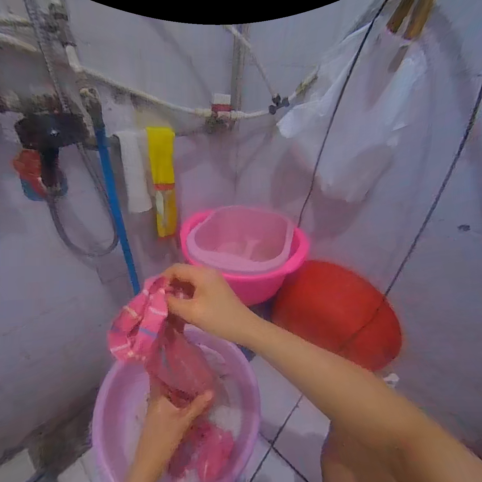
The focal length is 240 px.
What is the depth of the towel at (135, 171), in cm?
61.2
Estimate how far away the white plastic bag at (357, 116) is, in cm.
60.6
